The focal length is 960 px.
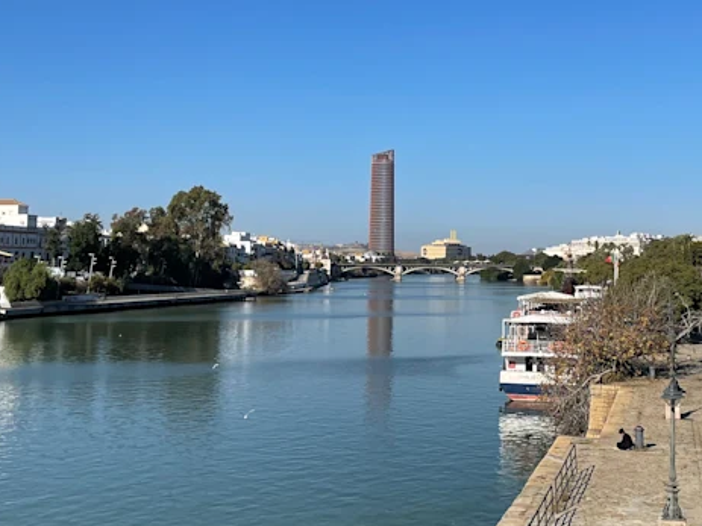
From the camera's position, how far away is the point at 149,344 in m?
75.1

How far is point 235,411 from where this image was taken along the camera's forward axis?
43.2 meters

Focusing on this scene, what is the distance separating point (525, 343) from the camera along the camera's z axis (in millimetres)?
45339

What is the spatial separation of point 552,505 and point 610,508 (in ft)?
3.40

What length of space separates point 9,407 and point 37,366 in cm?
1639

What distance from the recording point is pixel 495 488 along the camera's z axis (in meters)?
27.6

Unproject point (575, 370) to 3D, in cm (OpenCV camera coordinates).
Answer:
(895, 430, 3784)

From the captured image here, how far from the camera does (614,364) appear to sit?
122ft

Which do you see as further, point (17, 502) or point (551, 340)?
point (551, 340)

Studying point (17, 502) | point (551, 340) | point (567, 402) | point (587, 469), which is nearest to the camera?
point (587, 469)

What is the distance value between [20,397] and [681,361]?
30604mm

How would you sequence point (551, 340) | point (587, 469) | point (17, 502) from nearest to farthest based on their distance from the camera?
point (587, 469), point (17, 502), point (551, 340)

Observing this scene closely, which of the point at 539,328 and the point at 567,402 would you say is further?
the point at 539,328

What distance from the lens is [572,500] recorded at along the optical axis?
17.9 metres

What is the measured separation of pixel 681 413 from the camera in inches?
1104

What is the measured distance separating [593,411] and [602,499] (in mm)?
12343

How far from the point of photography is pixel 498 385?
50.1 meters

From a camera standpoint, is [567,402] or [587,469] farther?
[567,402]

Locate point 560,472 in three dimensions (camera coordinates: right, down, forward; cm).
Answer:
(428, 426, 1954)

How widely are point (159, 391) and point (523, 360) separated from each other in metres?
18.1

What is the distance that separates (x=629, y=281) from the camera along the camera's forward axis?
56.3 m

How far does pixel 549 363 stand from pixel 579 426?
10151 mm

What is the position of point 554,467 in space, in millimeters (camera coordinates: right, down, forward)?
(4352, 4364, 20449)
